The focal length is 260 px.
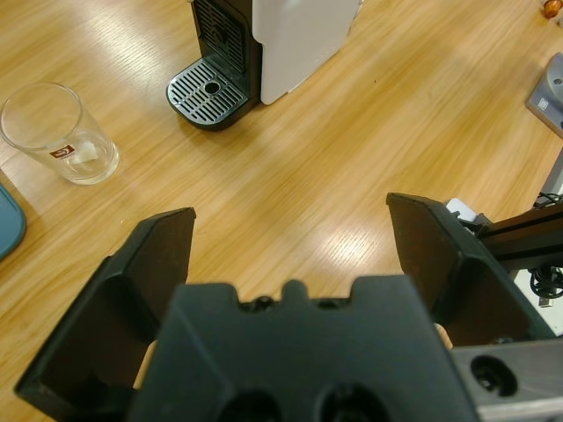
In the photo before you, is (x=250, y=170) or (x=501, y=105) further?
(x=501, y=105)

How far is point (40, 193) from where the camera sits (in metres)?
0.288

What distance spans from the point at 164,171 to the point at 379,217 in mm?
277

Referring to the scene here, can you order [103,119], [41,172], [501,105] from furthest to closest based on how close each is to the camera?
[501,105], [103,119], [41,172]

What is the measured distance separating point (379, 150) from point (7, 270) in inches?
18.23

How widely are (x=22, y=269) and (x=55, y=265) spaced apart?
0.033 m

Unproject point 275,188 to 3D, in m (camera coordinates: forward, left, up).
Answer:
(0.333, 0.015, 0.050)

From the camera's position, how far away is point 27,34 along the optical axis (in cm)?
33.3

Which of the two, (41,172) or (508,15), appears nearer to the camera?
(41,172)

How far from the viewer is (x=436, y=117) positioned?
0.403 metres

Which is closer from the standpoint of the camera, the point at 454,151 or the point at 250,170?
the point at 250,170

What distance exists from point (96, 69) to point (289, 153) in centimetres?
27.5

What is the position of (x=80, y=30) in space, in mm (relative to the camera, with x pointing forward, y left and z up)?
(346, 284, 272)

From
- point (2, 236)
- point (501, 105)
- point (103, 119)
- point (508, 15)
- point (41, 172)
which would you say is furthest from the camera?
point (508, 15)

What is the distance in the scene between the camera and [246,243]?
1.016ft

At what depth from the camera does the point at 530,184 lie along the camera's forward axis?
0.399 m

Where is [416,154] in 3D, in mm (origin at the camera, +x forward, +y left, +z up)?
(380, -188, 107)

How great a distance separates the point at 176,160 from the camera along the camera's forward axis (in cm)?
32.2

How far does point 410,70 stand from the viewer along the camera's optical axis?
16.50 inches

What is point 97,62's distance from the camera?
0.338m

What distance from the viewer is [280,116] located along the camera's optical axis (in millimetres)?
361

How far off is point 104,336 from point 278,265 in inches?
9.57

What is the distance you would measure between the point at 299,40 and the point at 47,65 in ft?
1.073
